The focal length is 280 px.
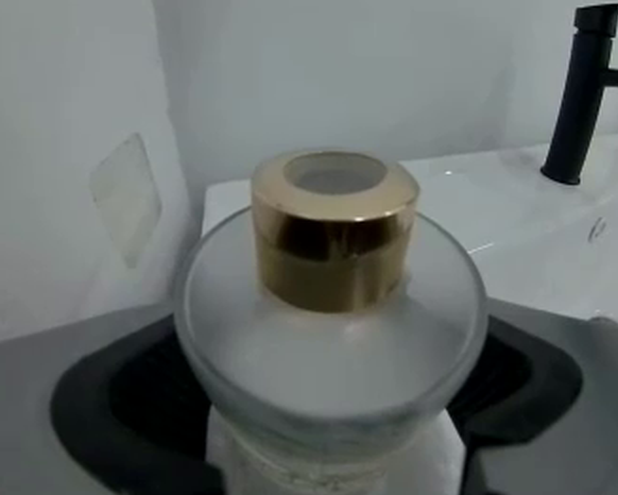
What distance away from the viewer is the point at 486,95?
25.5 cm

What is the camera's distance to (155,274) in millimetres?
178

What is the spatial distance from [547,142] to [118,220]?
49.1cm

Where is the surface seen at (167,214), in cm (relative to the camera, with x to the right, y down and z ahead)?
(-10.3, -2.0, 19.9)

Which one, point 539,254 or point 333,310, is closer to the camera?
point 333,310

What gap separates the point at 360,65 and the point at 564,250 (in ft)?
0.774

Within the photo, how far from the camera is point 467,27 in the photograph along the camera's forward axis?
0.203 metres

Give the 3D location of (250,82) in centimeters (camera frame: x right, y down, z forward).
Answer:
(-5.1, -13.3, 20.5)

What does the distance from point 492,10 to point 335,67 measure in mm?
193

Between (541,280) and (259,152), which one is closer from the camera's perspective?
(541,280)

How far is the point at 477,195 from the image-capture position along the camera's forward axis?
0.725ft

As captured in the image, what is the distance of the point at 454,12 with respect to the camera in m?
0.192

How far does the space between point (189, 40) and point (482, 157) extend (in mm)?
306

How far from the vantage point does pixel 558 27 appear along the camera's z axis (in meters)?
0.214

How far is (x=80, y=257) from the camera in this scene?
10.7cm

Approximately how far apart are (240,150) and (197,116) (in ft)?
0.158

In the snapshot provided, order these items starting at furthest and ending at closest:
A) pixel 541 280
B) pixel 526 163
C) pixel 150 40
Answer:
pixel 526 163 → pixel 541 280 → pixel 150 40

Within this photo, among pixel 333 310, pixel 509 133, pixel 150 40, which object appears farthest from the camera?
pixel 509 133

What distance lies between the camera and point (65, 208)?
0.318 feet

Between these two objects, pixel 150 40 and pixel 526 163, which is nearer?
pixel 150 40

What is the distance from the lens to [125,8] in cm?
11.5

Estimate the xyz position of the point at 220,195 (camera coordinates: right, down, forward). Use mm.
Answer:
(-74, -41, 232)

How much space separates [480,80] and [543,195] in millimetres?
141
